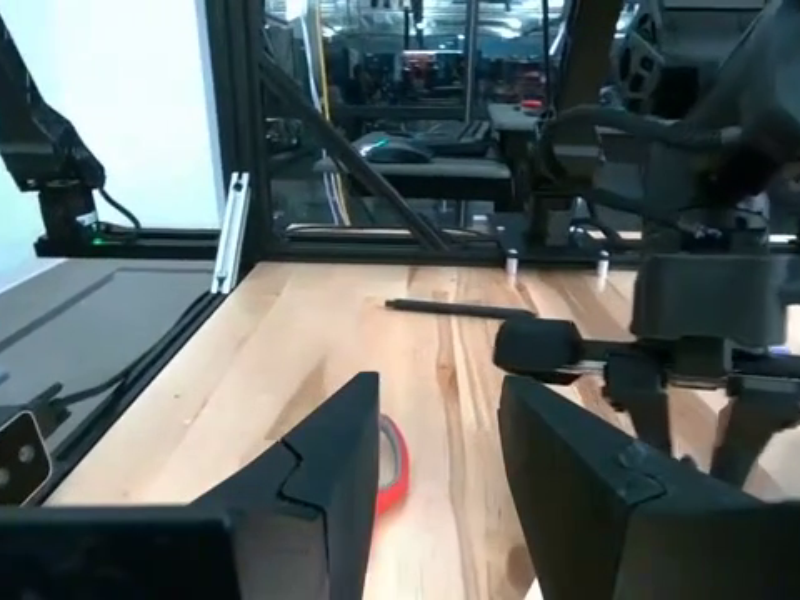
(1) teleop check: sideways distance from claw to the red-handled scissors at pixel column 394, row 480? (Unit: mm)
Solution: left by 12 mm
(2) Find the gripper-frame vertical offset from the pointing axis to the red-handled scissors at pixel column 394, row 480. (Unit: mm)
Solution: down by 142 mm
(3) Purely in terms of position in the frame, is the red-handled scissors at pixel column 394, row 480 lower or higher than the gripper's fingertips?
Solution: lower
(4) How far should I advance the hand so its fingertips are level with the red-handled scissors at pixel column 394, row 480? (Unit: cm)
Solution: 14.8 cm
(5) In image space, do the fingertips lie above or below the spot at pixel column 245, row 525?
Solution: above
